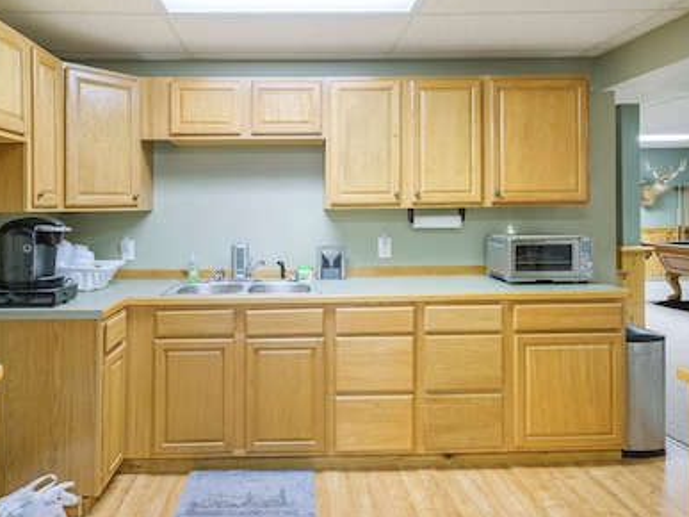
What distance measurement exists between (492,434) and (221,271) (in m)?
1.82

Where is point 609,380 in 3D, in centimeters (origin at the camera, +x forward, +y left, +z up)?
(308, -144, -65)

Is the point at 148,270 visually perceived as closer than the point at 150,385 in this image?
No

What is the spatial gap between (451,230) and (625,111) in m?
1.85

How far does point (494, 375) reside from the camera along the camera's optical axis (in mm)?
2997

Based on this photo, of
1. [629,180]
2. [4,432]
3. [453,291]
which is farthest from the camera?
[629,180]

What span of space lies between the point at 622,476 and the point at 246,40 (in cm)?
311

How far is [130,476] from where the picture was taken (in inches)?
110

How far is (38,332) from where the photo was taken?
2350 mm

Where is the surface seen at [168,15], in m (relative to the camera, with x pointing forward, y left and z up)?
(2.41, 0.87, 1.20)

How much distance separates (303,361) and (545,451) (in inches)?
56.5

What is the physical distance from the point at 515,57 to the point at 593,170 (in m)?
0.90

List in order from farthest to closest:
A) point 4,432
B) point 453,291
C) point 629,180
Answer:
1. point 629,180
2. point 453,291
3. point 4,432

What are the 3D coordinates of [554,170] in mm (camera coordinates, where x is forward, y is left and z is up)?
(3219, -1238, 536)

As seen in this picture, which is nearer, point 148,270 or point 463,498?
point 463,498

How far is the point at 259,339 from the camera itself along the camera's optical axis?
281 centimetres

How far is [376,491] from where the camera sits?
2763mm

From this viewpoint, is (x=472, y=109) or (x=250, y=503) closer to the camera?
(x=250, y=503)

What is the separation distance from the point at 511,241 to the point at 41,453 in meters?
2.74

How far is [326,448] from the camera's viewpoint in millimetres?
2911

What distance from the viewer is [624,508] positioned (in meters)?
2.70

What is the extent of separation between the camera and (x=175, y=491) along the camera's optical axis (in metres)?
2.67

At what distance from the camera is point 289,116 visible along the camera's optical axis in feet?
9.87
